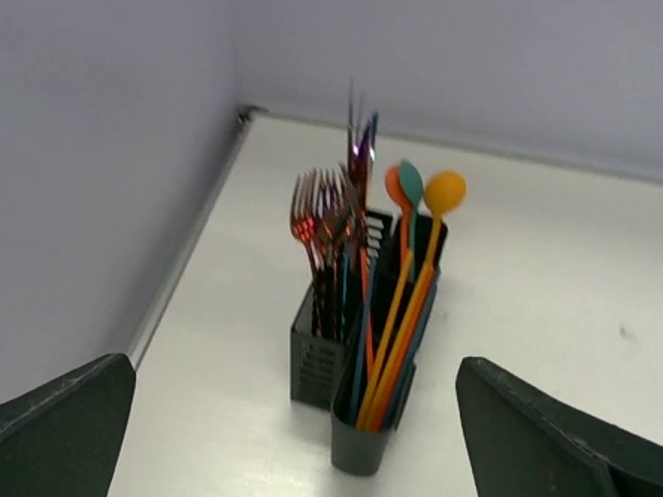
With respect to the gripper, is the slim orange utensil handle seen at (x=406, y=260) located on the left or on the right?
right
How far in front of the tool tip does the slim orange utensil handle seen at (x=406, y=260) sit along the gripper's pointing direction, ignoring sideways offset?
11.4 inches
